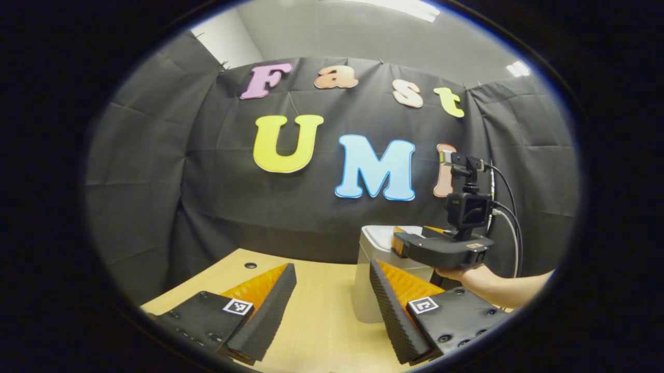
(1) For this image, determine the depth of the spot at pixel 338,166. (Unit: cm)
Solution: 79.4
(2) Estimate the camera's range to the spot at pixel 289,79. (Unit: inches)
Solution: 31.3
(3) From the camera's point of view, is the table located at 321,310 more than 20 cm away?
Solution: yes
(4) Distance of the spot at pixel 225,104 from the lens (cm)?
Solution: 80.5
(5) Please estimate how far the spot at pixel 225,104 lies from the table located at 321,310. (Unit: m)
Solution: 1.355
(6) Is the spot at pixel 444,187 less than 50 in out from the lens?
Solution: yes
